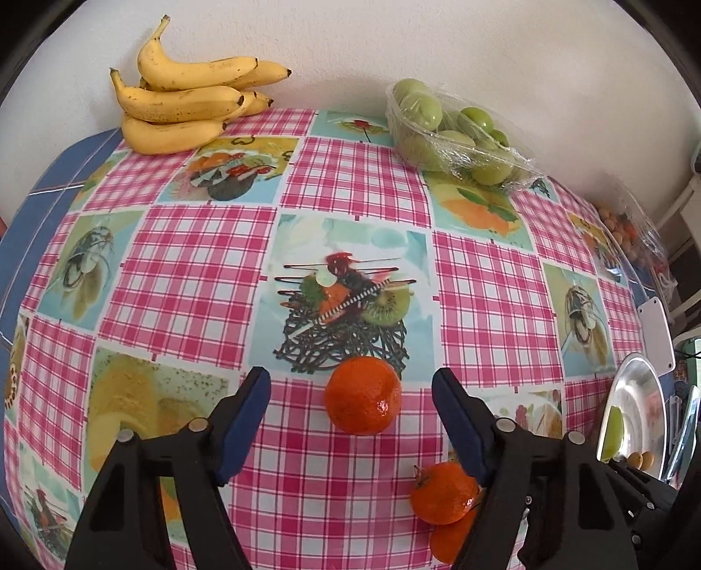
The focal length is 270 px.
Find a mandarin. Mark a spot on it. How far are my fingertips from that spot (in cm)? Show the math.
Where the fingertips would meet: at (348, 371), depth ≈ 13.1 cm
Mandarin: at (362, 401), depth ≈ 11.6 cm
Forward = object depth - fingertip depth = 11.6 - 13.1 = -1.5 cm
Right of the fingertips ≈ 0.6 cm
Down from the fingertips ≈ 1.0 cm
Distance = sqrt(forward^2 + right^2 + down^2) = sqrt((-1.5)^2 + 0.6^2 + 1.0^2) = 1.9 cm
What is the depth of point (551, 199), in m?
0.29
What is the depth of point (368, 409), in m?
0.12
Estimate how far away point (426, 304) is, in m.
0.18
